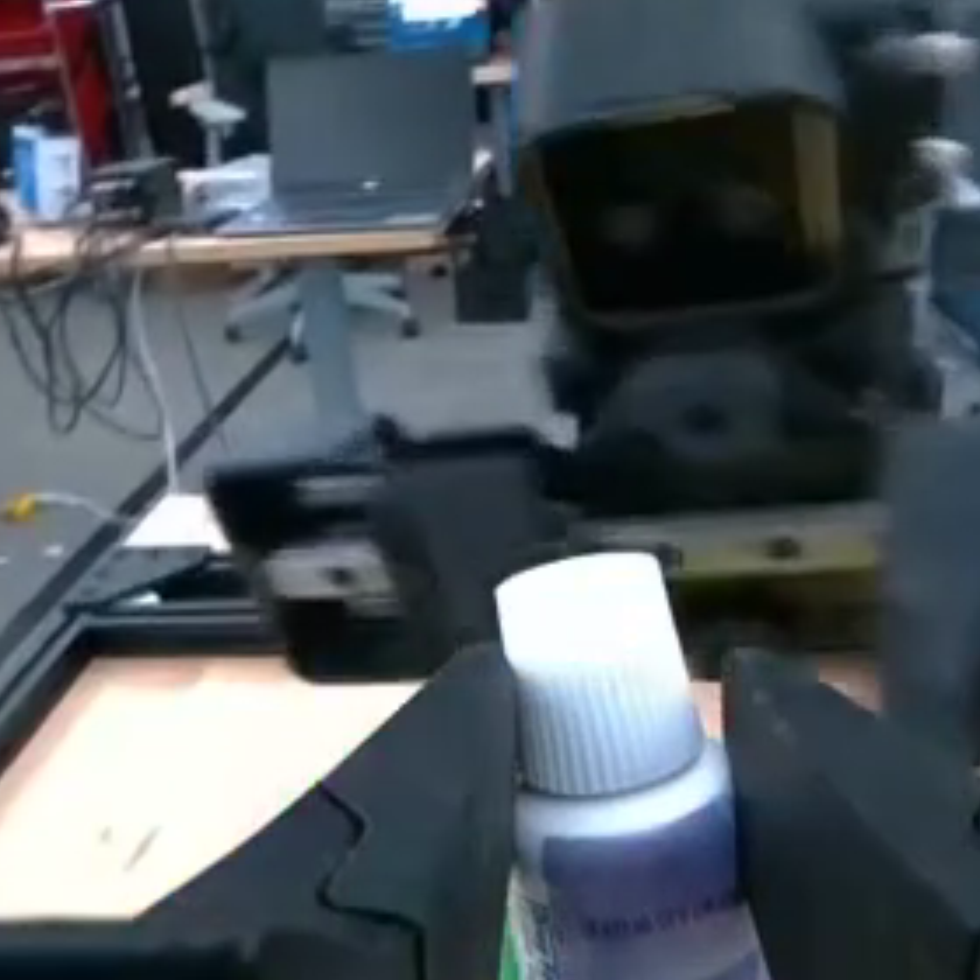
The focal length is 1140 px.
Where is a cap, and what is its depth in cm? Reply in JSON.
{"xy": [586, 617], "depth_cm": 9.8}
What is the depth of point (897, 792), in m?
0.074
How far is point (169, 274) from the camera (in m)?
1.761
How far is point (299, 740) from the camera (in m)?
0.493
